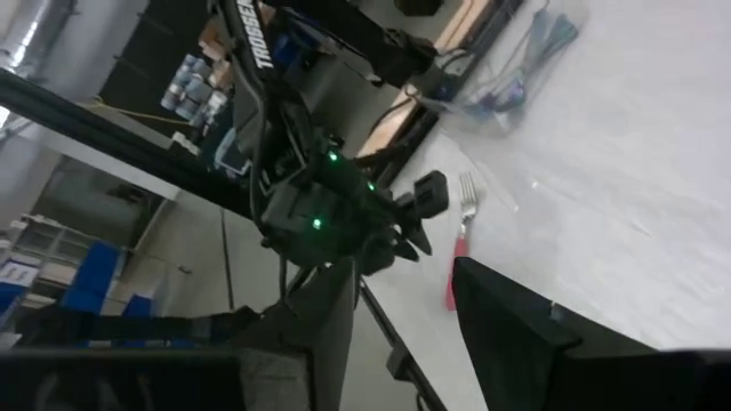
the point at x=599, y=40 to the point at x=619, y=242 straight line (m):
0.293
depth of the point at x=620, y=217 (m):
0.379
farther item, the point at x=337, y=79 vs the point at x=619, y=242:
point at x=337, y=79
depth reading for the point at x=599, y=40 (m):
0.491
